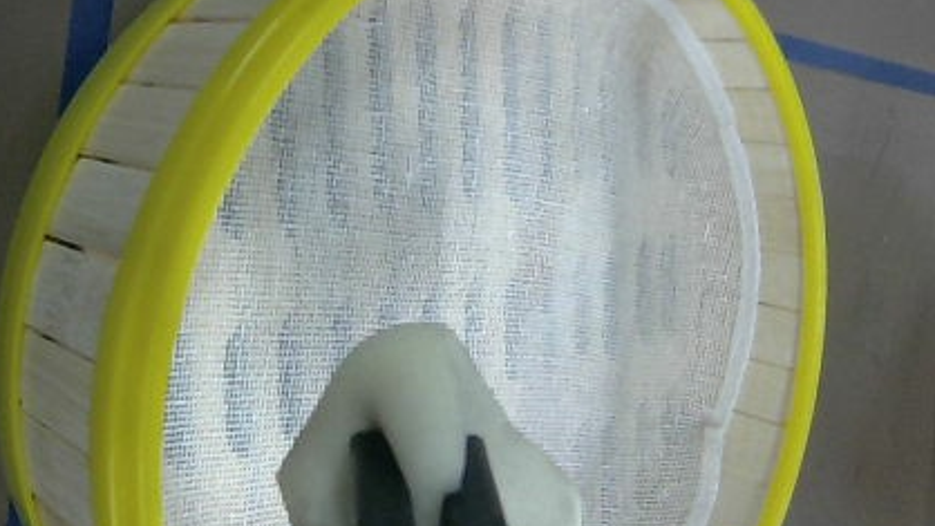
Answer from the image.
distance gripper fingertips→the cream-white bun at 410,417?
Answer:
0.017 metres
